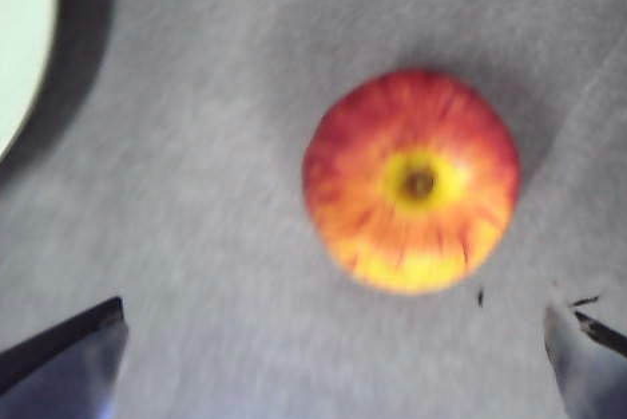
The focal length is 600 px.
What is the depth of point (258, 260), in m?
0.248
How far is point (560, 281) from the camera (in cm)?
23.3
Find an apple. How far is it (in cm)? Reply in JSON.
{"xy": [409, 168], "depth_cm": 18.2}
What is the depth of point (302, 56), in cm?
24.8
